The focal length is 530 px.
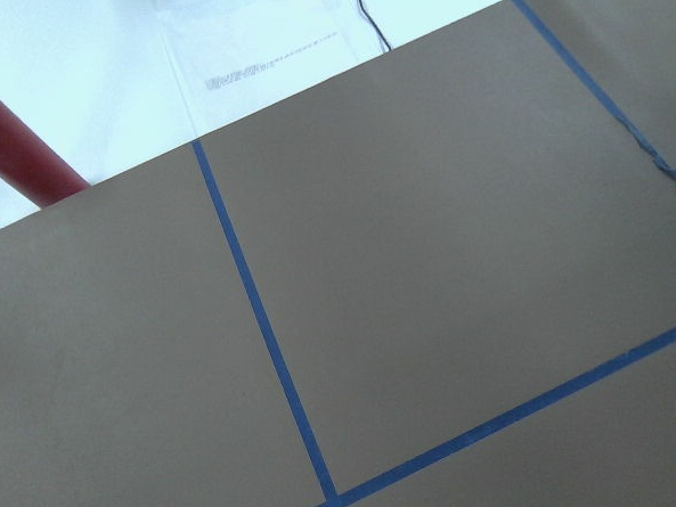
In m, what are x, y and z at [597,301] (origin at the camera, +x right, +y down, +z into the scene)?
(0.224, 0.041, 0.455)

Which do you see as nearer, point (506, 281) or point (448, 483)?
point (448, 483)

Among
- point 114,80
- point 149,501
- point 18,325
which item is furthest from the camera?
point 114,80

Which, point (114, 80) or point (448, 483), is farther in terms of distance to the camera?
point (114, 80)

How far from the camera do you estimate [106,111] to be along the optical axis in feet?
2.527

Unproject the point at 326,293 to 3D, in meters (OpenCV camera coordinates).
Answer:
(-0.011, 0.037, 0.495)

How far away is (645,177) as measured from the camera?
0.495 metres

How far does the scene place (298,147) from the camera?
56.8 cm

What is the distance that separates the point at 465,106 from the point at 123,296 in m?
0.400

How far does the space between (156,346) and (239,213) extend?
6.05 inches

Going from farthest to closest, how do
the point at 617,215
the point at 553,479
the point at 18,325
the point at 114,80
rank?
the point at 114,80
the point at 18,325
the point at 617,215
the point at 553,479

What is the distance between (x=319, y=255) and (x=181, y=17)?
536 mm

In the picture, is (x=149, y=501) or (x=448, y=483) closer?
(x=448, y=483)

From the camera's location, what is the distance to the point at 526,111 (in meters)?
0.544

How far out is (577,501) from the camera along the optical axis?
0.397 m

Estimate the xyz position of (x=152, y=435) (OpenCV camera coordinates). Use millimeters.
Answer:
(-163, 160, 465)

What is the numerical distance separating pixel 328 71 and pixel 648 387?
0.548m

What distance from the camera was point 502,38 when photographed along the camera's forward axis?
1.928 feet

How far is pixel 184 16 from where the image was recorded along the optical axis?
0.828 meters

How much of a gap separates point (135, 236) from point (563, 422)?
43.9cm

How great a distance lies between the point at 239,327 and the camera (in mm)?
494

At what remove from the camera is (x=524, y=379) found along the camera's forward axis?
1.437 feet

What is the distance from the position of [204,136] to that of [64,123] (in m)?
0.314
